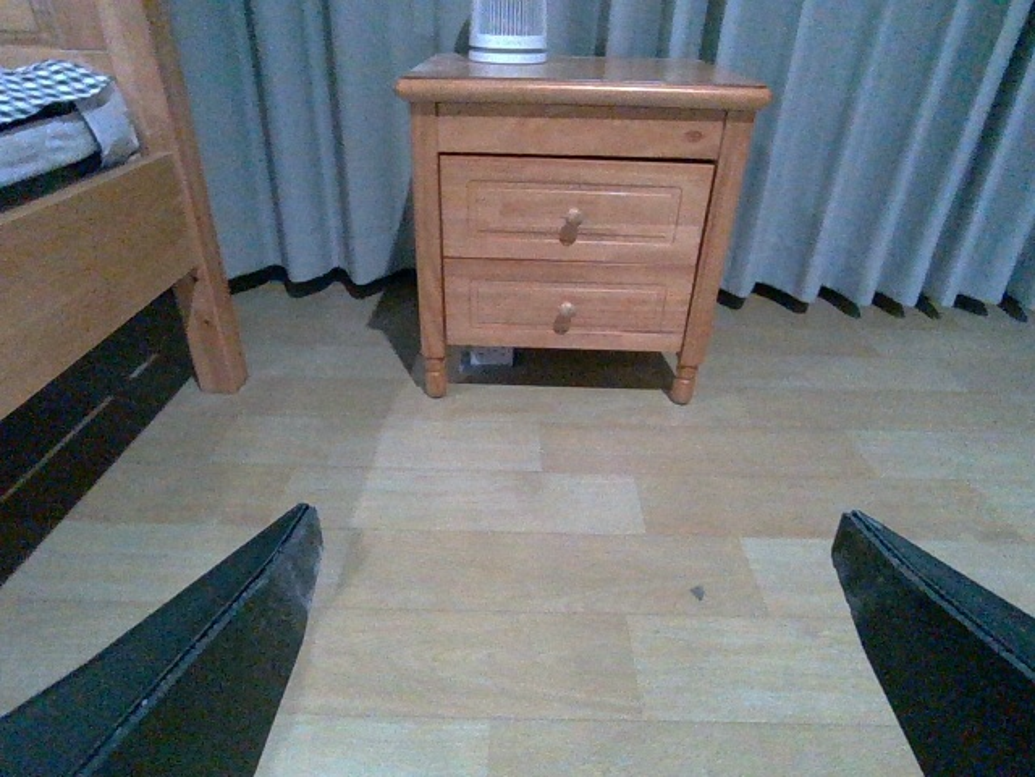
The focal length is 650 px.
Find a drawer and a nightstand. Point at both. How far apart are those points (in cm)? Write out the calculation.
Drawer: pixel (608, 211), depth ≈ 88.9 cm
Nightstand: pixel (576, 178), depth ≈ 86.9 cm
Offset across the image ≈ 6.0 cm
Depth offset = 88.9 - 86.9 = 2.0 cm
Straight-line distance = √(offset across the image² + depth offset²) = √(6.0² + 2.0²) = 6.3 cm
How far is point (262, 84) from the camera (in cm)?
110.0
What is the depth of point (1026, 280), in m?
1.316
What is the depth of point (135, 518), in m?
0.808
